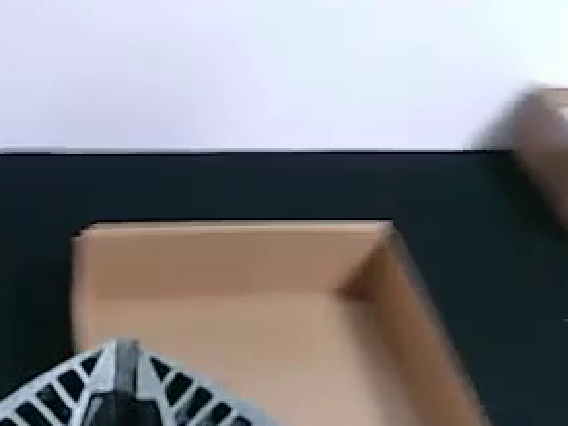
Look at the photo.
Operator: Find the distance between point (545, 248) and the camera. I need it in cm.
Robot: approximately 50.5 cm
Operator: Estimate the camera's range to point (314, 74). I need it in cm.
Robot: approximately 50.0 cm
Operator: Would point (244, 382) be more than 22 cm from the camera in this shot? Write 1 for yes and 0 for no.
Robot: 1
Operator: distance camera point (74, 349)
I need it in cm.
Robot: approximately 39.9 cm
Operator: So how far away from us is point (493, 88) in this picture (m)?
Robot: approximately 0.541 m
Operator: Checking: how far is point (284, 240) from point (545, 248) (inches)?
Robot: approximately 6.5 in
